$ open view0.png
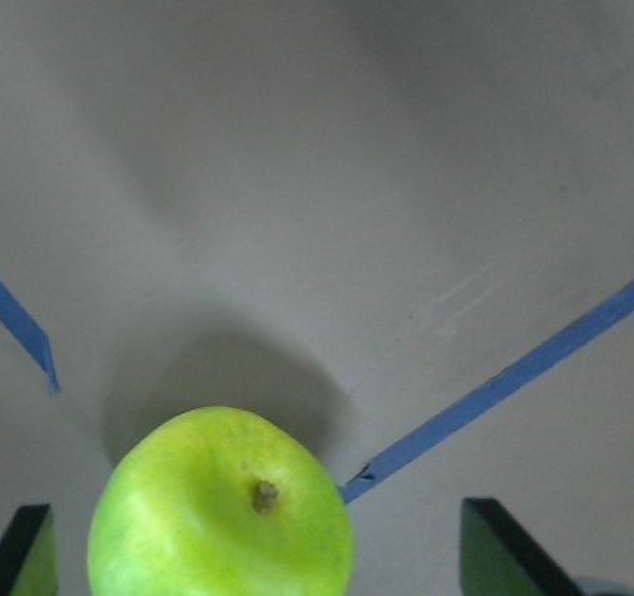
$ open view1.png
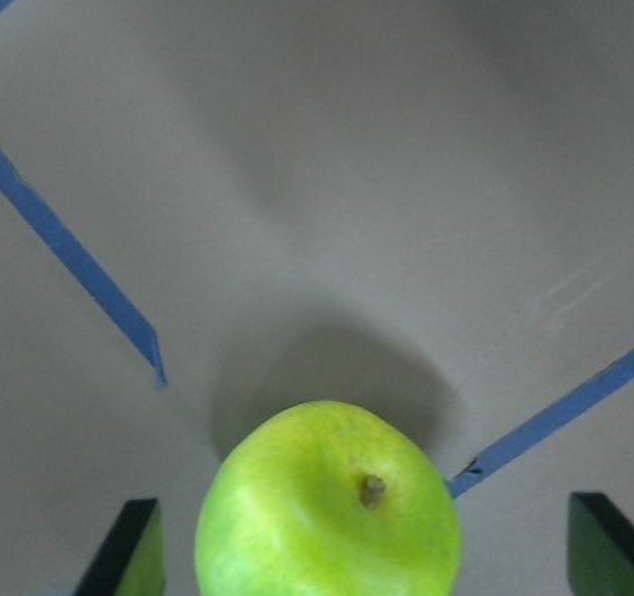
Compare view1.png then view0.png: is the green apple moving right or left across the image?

left

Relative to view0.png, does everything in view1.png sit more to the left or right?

right

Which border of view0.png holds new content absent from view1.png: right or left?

right

